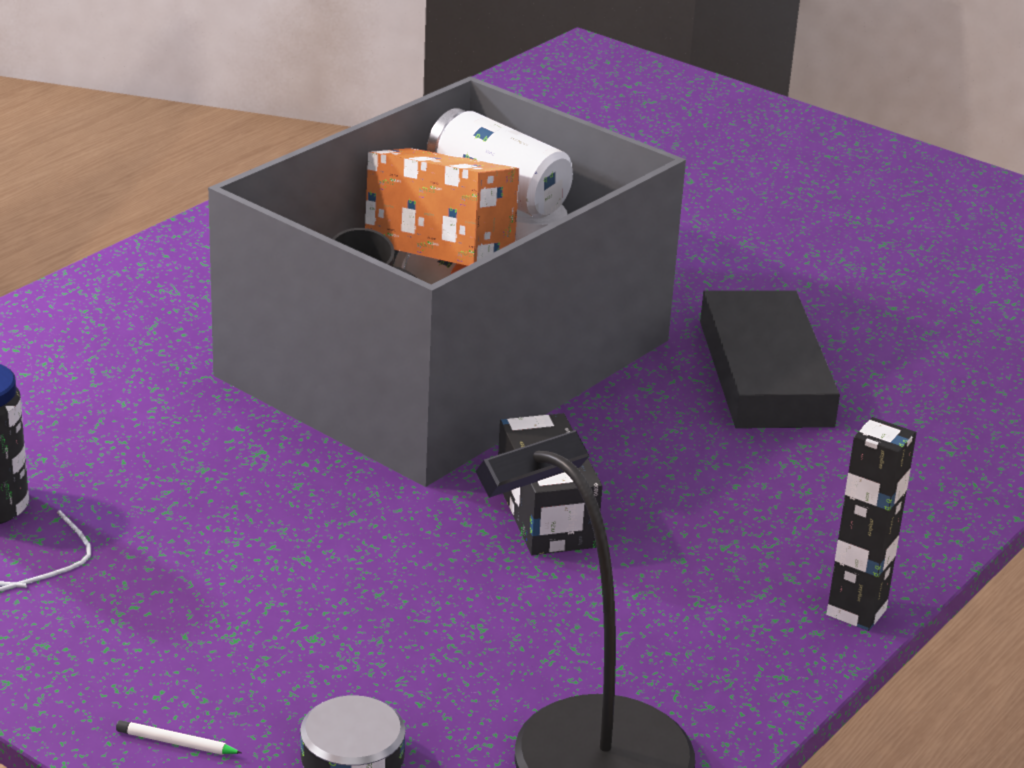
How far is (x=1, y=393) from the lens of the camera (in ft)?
6.50

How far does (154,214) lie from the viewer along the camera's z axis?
14.734 ft

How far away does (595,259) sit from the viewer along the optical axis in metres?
2.22

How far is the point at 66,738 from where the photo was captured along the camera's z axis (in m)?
1.80

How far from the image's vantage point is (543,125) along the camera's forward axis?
239.2 centimetres

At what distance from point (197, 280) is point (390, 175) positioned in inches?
11.66

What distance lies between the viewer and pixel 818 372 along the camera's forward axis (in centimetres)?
227.8

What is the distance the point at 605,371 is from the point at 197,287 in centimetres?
48.2

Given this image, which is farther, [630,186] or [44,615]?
[630,186]

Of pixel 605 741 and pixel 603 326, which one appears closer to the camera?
pixel 605 741

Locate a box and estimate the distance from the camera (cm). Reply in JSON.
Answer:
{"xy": [870, 522], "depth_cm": 191.7}

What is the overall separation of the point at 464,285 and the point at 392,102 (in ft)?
9.34

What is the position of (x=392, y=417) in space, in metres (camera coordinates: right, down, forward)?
(-0.117, 0.033, 2.127)

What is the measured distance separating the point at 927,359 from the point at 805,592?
18.67 inches

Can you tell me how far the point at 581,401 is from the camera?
228.5 centimetres

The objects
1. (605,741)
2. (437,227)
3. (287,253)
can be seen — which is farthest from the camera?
(437,227)

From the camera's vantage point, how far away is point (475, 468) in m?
2.17

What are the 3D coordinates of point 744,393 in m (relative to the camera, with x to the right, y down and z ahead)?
(0.238, 0.010, 2.235)
